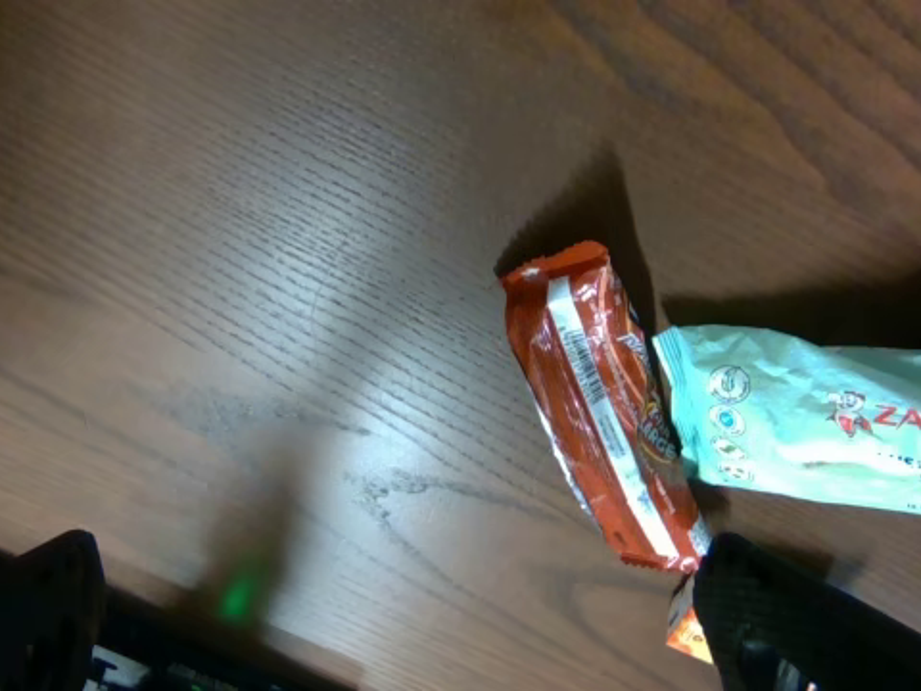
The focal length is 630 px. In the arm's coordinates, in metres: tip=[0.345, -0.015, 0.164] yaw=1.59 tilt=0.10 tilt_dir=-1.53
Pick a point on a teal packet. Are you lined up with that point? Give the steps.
Teal packet: pixel (837, 425)
Where the gripper would land: (440, 238)
Gap right in the image ≈ 0.144 m
Gap up in the image ≈ -0.047 m
Image right, in the arm's axes = (cos(yaw), sin(yaw)) = (cos(1.59), sin(1.59)) = (-0.019, 1.000)
Image up, in the arm's axes = (-sin(yaw), cos(yaw)) = (-1.000, -0.019)
Move = gap right × image right + gap up × image up = 0.144 × (-0.019, 1.000) + (-0.047) × (-1.000, -0.019) = (0.044, 0.145) m
New position = tip + move = (0.345, -0.015) + (0.044, 0.145) = (0.389, 0.130) m
Length of the move = √(0.044² + 0.145²) = 0.152 m
Lined up (within 0.02 m)? 0.152 ≥ 0.02, so no
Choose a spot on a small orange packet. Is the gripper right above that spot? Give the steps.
Small orange packet: pixel (572, 327)
Where the gripper would land: (440, 238)
Gap right in the image ≈ 0.052 m
Gap up in the image ≈ -0.023 m
Image right, in the arm's axes = (cos(yaw), sin(yaw)) = (cos(1.59), sin(1.59)) = (-0.019, 1.000)
Image up, in the arm's axes = (-sin(yaw), cos(yaw)) = (-1.000, -0.019)
Move = gap right × image right + gap up × image up = 0.052 × (-0.019, 1.000) + (-0.023) × (-1.000, -0.019) = (0.022, 0.052) m
New position = tip + move = (0.345, -0.015) + (0.022, 0.052) = (0.367, 0.037) m
Length of the move = √(0.022² + 0.052²) = 0.056 m
Lined up (within 0.02 m)? 0.056 ≥ 0.02, so no
